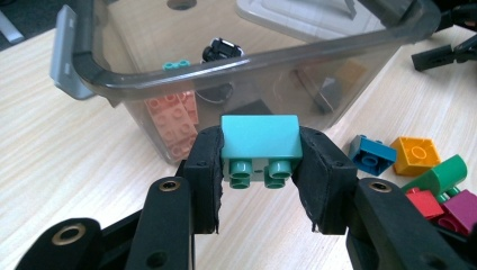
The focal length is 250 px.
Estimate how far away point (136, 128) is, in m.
0.261
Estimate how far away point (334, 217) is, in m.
0.077
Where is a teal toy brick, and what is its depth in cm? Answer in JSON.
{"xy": [262, 154], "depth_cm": 9.5}
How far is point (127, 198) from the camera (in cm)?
21.8
